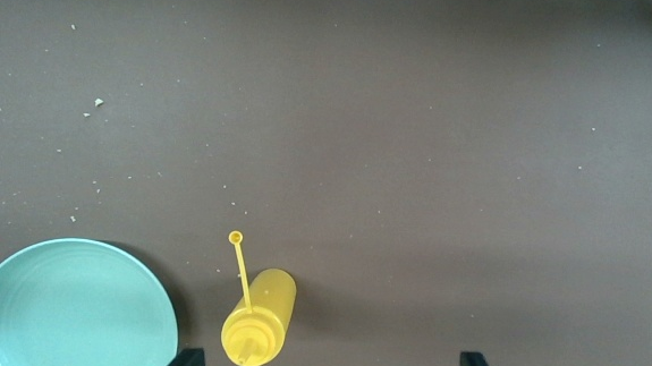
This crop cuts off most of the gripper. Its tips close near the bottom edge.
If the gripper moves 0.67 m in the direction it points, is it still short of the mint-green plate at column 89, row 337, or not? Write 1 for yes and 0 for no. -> 0
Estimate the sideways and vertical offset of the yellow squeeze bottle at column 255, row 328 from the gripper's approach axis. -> Go 2.7 in to the left and 2.0 in down.
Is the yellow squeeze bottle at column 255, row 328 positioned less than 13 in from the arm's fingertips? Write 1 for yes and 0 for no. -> 1
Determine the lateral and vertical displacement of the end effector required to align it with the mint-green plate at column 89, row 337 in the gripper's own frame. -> In the gripper's frame, pointing the fingers straight at the mint-green plate at column 89, row 337 calls for a shift of 10.8 in to the left and 4.5 in down.
